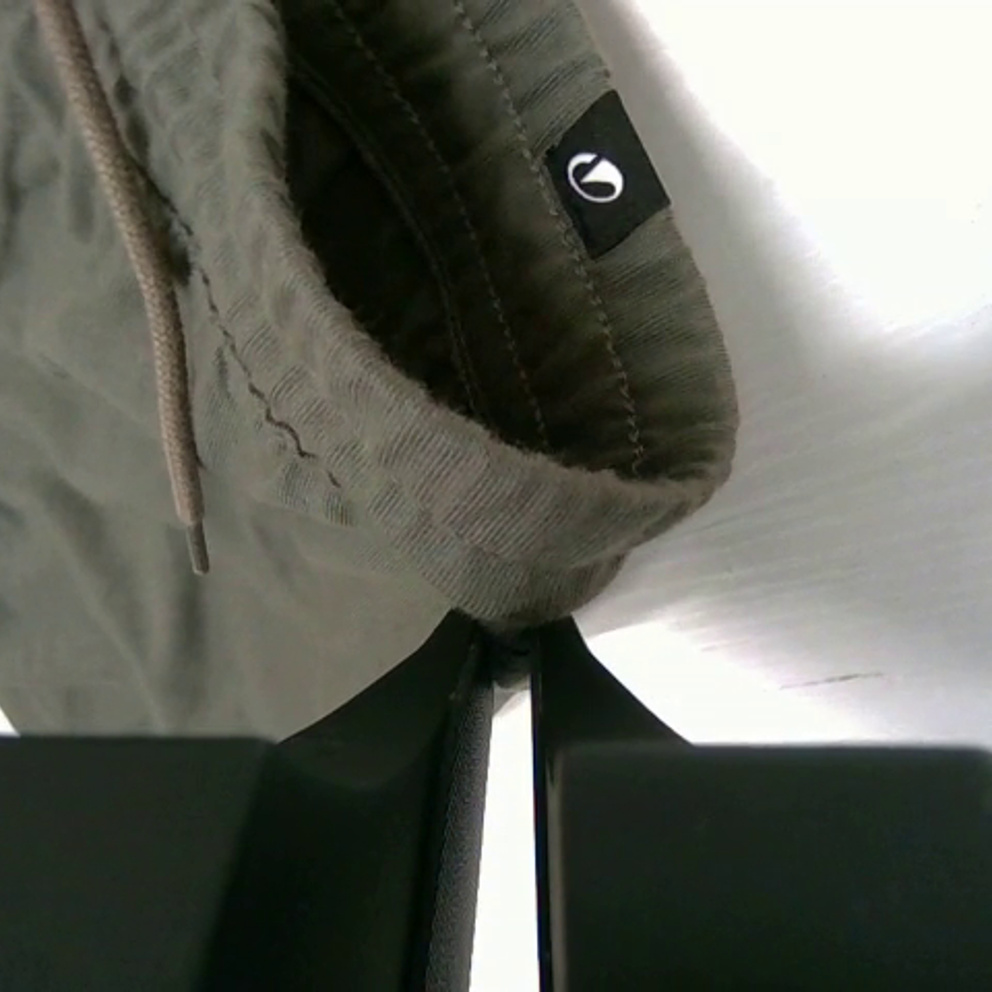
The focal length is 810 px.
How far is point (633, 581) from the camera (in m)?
0.181
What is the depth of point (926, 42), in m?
0.105
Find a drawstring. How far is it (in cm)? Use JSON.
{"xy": [65, 36], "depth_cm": 13.4}
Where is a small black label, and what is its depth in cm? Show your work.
Location: (606, 180)
Edges: (577, 122), (631, 231)
Span in pixels = sqrt((631 - 577)**2 + (231 - 122)**2) = 122 px
Physical span ~ 1.7 cm
Depth = focal length * physical span / span in pixels = 810 * 1.7 / 122 = 11.3 cm
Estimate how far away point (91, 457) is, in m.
0.231
